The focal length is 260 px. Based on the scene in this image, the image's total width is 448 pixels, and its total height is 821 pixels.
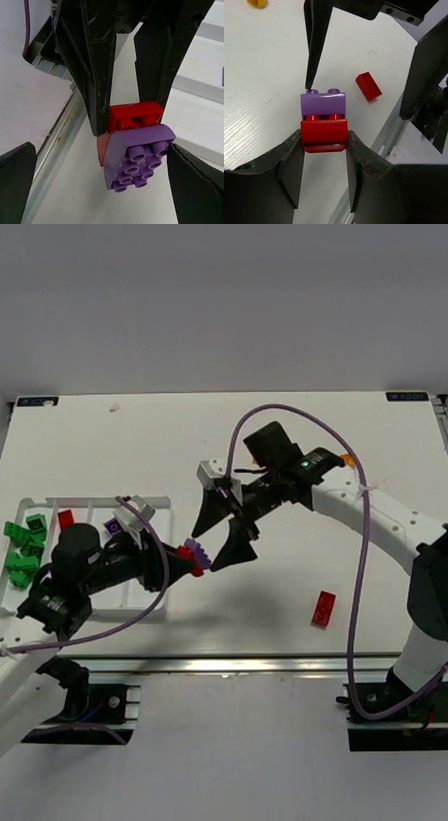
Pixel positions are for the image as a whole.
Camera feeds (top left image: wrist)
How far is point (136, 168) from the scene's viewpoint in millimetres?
160

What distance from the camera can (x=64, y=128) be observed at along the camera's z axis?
16.01 inches

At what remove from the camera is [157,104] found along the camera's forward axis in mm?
167

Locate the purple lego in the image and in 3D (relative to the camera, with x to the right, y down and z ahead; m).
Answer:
(139,153), at (0.015, 0.023, 0.143)

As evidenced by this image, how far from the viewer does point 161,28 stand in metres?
0.163

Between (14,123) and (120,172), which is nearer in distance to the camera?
(120,172)

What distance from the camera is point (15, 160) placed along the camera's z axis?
118mm

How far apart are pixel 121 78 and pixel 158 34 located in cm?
24.9

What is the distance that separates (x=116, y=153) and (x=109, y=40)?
6.5 centimetres

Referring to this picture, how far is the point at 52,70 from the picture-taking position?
446 mm

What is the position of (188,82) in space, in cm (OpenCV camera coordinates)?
(10.4, -4.0, 35.8)

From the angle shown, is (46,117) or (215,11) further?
(215,11)

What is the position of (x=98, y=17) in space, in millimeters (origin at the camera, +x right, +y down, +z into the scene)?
(-7, -48, 133)

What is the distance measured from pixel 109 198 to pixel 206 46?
0.270m

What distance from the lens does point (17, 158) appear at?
0.393 feet

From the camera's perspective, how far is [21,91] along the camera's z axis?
1.432 ft

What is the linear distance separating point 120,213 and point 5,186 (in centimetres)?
25.0

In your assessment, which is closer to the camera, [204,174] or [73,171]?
[204,174]
